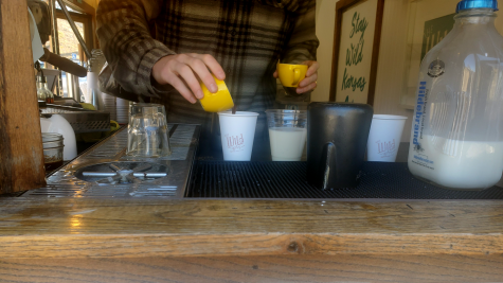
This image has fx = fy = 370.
Q1. Could you work out the distance between the cup with milk near (287,134) and the yellow cup near (216,98)?
A1. 6.8in

Q2. Could you work out the distance between the black cup near (337,143) and the white paper cup near (237,135)?
A2. 9.2in

Q3. Could you work out the distance between the clear drinking glass near (147,131) and the surface at (5,85)?
A3. 10.1in

Q4. Could you work out the distance between the surface at (473,239) and the surface at (150,133)?
A4. 20.5in

Q5. How far is the cup with milk near (287,134) from me, looking through this camera?
A5. 28.4in

Q6. Find the depth of the clear drinking glass near (147,131).
A6. 26.7in

